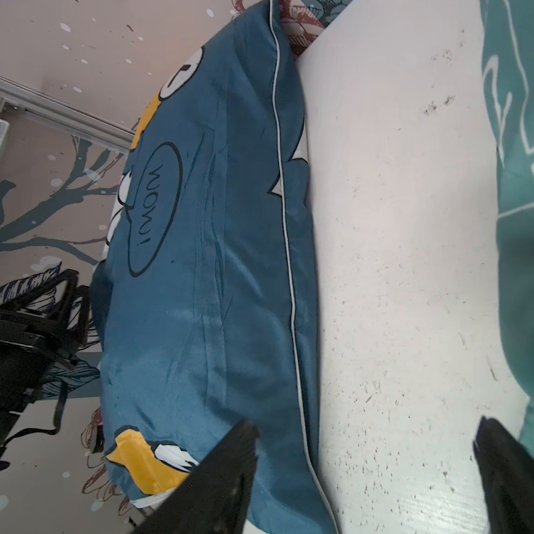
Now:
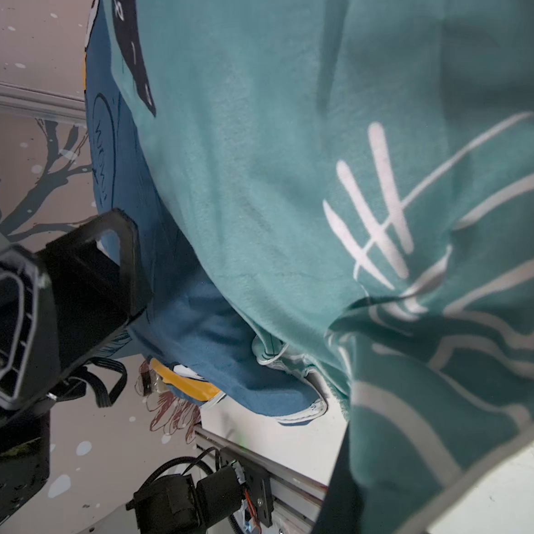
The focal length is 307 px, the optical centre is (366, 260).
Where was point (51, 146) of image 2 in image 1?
[78, 163]
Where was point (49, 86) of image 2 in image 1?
[97, 111]
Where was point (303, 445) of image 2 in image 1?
out of view
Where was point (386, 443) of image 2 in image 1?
moved
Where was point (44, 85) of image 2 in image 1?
[91, 109]
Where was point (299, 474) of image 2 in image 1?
out of view
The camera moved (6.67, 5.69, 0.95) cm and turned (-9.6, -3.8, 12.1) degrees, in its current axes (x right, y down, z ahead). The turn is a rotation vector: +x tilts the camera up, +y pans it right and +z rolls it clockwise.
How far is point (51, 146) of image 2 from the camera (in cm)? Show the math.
Match in image 1: (78, 163)
Lens distortion: small, but non-square pixels can throw off triangulation
Depth ≈ 69.5 cm
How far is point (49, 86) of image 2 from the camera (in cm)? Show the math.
Match in image 1: (97, 111)
Lens distortion: small, but non-square pixels can throw off triangulation
Depth ≈ 66.8 cm
